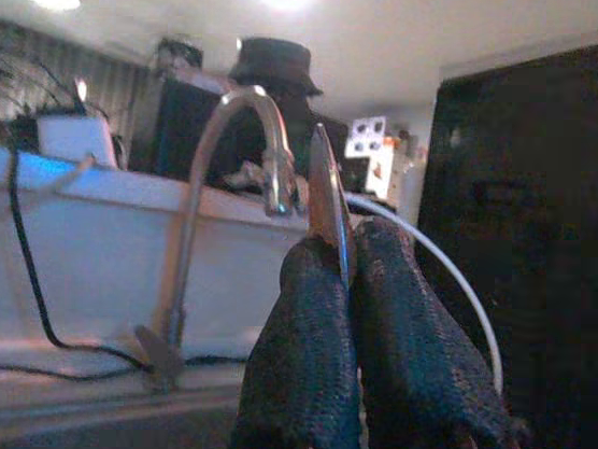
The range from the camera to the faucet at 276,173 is 351 mm.
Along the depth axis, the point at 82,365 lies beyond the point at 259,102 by 95 mm.
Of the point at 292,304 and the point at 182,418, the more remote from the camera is the point at 182,418.
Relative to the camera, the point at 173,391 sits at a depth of 490 mm.
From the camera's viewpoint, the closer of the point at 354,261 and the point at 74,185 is the point at 354,261.
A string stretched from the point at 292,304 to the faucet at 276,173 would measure 288 mm.
